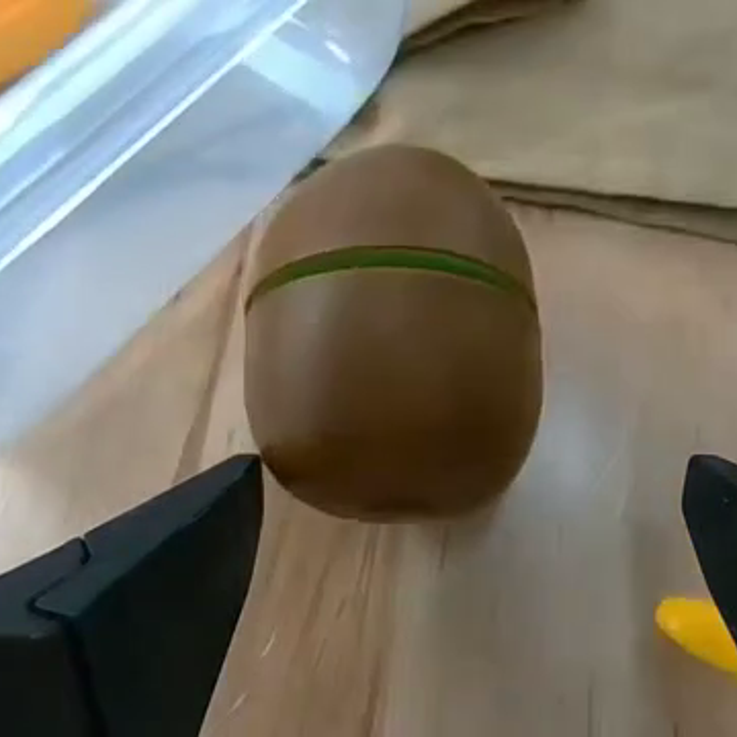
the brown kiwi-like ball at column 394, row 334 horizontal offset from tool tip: 0.6 inches to the left
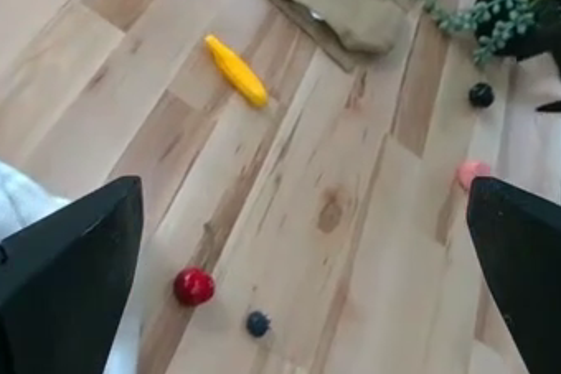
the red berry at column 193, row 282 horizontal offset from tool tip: 2.1 inches to the left
